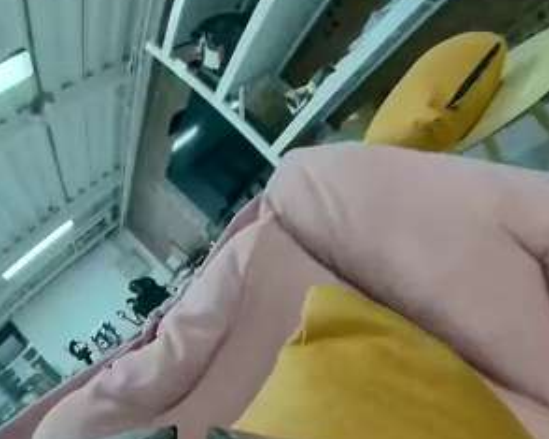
> What distance is the surface at (182, 141) from the camera at?
2.29 meters.
> Please report the distance between the lens and the surface at (58, 318).
3.42 meters.
> Which is the more faraway one, the surface at (335, 58) or the surface at (260, 322)?
The surface at (335, 58).
> When you look at this picture and think about how far things are from the camera, which would you say is nearer, the surface at (112, 84) or the surface at (90, 383)?
The surface at (90, 383).
> Give me the range from the camera to the surface at (348, 198).
0.33 meters.
> How long would a straight line from the surface at (260, 322) to the surface at (112, 84) be?
3.10 meters.
